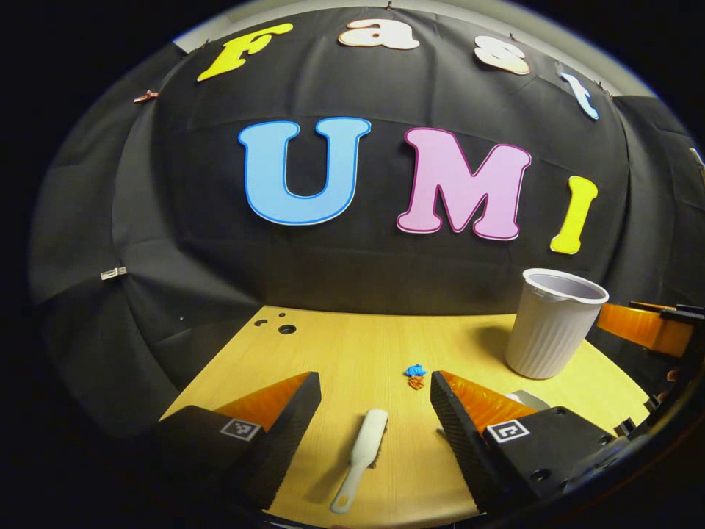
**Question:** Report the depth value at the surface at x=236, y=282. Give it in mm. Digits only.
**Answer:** 670

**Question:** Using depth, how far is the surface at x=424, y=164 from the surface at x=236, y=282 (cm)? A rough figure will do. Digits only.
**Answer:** 65

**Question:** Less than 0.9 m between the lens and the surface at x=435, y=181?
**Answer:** yes

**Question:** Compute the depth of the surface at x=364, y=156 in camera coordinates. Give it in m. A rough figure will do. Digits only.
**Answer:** 0.49

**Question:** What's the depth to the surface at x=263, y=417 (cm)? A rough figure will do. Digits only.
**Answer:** 8

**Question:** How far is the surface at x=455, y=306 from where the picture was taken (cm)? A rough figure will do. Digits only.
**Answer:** 64

